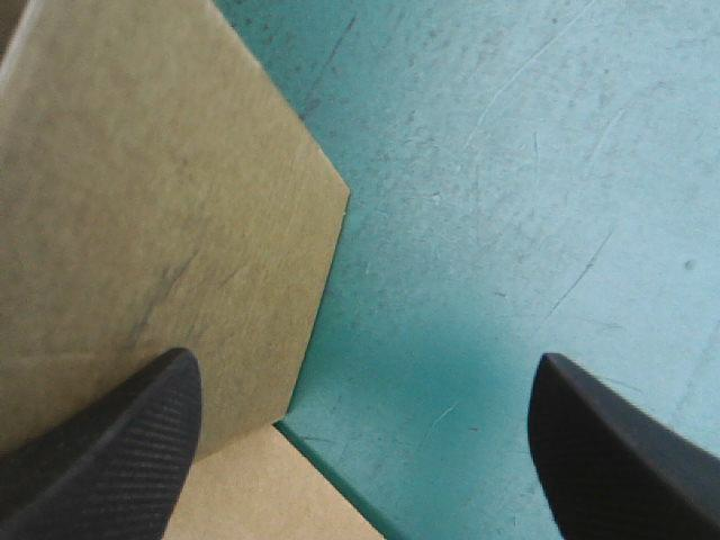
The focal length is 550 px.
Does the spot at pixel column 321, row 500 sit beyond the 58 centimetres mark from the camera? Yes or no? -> no
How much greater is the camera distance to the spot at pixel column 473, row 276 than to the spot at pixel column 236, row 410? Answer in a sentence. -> That's about 5.4 centimetres.
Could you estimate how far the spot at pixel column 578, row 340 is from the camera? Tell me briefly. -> Roughly 22.7 centimetres from the viewpoint.
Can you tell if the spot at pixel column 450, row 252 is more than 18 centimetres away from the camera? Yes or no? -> yes
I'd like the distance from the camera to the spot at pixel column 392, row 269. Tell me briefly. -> 24.1 centimetres or so.
